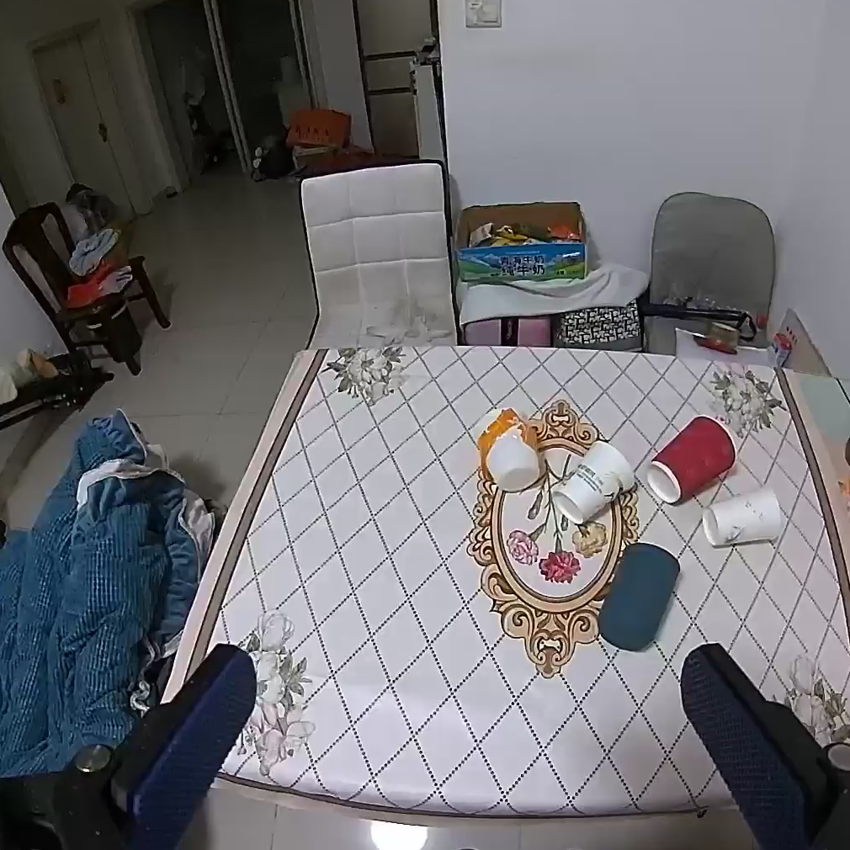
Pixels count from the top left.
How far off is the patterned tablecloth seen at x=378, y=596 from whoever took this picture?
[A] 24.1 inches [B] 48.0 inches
[A]

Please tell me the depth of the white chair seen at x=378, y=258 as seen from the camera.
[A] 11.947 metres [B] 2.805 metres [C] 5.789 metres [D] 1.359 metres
[D]

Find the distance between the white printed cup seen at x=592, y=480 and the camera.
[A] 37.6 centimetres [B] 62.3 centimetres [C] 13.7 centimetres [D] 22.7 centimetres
[B]

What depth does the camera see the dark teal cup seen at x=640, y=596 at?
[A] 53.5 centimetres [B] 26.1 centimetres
[A]

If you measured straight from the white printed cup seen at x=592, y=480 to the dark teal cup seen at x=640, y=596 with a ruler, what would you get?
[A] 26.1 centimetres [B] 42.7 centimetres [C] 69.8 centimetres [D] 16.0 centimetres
[D]

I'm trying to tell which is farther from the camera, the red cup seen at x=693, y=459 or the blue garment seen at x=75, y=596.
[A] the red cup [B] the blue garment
[B]

